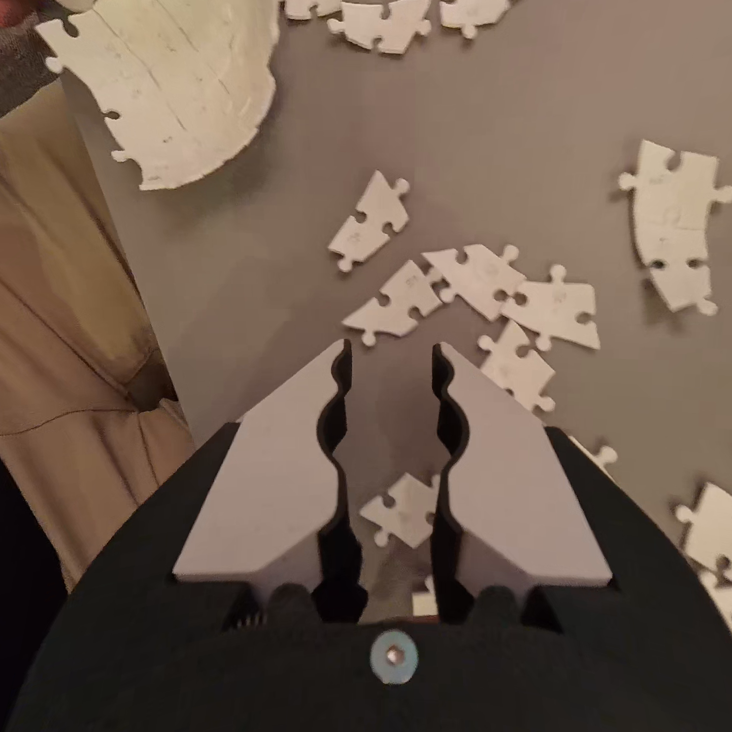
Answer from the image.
1. What's the length of the vector from the surface at (565,487) to the surface at (324,158)?
0.178 metres
2. I want the depth gap: how far behind the surface at (593,516) is the surface at (170,220)?
0.141 metres
3. Measure the straight-line distance from the surface at (170,220) to the surface at (650,308).
0.223 metres
4. What's the distance to the surface at (565,487) from the camera position?
0.074 metres
